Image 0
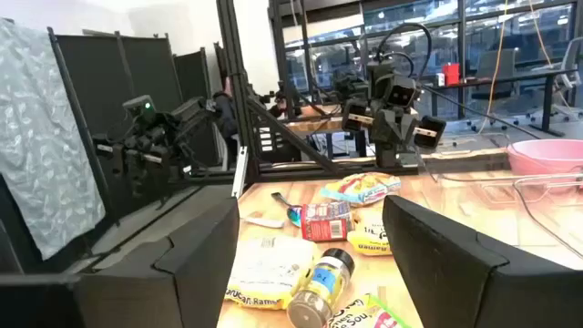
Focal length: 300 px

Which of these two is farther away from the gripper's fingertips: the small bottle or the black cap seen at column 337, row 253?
The black cap
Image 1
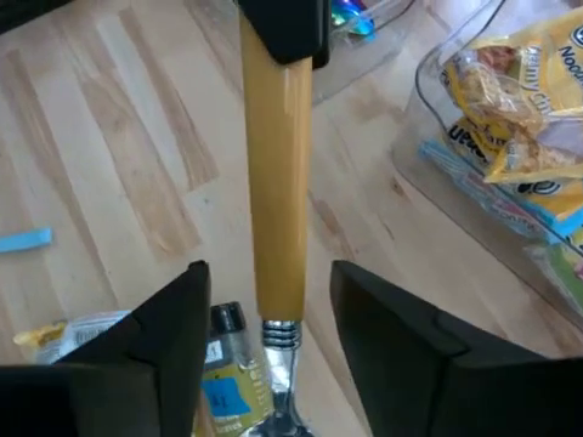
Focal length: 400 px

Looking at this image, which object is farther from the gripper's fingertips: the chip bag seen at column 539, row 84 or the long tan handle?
The chip bag
